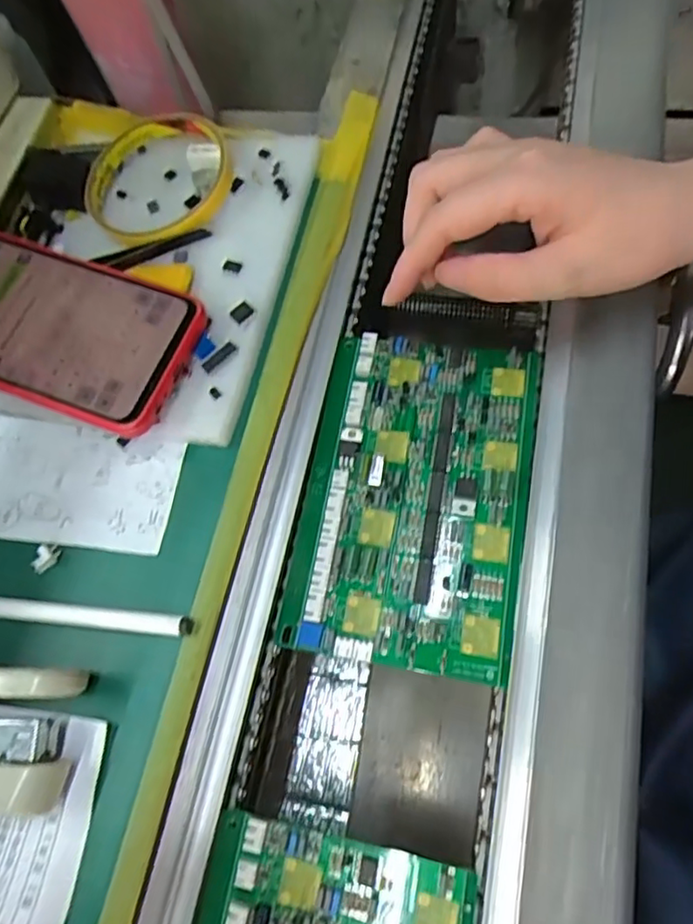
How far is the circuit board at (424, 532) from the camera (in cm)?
28.3
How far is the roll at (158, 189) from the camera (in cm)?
33.8
